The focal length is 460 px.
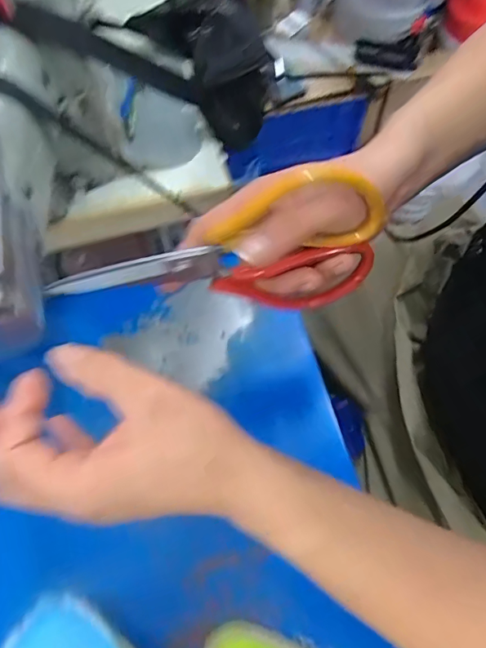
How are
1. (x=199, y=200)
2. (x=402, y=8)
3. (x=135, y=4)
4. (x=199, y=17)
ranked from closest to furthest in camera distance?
(x=199, y=200)
(x=199, y=17)
(x=135, y=4)
(x=402, y=8)

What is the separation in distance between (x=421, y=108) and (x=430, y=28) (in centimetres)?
77.4

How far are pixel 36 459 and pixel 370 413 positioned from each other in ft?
1.34

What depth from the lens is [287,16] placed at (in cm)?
102.0

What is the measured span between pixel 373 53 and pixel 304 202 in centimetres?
89.2

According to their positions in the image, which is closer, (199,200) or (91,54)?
(91,54)

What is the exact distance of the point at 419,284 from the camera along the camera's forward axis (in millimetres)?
526

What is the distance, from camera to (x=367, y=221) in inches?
11.06

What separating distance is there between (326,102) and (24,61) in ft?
2.31

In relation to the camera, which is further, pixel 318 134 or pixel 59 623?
pixel 318 134

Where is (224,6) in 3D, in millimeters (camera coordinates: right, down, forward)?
(-23, -396, 567)

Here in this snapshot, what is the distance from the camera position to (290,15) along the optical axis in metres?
1.01

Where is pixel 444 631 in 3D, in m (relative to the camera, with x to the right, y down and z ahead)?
(0.108, 0.165, 0.249)

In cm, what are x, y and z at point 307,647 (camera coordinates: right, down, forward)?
(5.4, 26.8, 38.7)

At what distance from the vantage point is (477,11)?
917 millimetres

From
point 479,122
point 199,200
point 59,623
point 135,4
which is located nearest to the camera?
point 479,122

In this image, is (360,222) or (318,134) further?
(318,134)

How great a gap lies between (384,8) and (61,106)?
832 mm

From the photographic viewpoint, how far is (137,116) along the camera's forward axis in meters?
0.49

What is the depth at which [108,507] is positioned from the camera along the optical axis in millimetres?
234

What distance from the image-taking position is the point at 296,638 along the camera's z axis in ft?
1.28

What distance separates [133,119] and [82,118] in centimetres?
8.4

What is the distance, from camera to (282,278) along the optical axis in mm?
294
